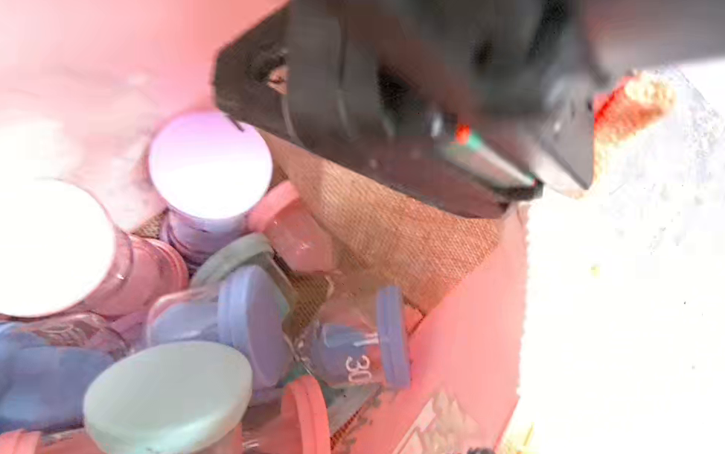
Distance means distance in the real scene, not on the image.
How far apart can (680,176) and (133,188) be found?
1.515ft

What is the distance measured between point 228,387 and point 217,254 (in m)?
0.085

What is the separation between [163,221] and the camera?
0.818 feet

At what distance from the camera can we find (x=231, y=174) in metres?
0.231

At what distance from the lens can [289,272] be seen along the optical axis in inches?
10.64

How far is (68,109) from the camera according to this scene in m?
0.200

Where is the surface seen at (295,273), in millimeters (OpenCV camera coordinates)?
(-31, 22, 270)

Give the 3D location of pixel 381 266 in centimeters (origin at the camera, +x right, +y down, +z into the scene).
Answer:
(1.2, 1.8, 25.9)

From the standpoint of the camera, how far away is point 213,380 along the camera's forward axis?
0.567ft

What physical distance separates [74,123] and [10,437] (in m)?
0.102

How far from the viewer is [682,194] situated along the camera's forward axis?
0.433 m

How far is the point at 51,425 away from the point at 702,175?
1.739 ft

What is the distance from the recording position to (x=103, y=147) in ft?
0.740

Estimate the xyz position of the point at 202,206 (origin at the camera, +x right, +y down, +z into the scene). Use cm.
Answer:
(-6.3, -0.8, 22.4)

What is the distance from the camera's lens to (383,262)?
0.256 metres

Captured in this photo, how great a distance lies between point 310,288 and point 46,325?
0.342 ft

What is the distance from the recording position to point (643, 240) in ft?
1.301
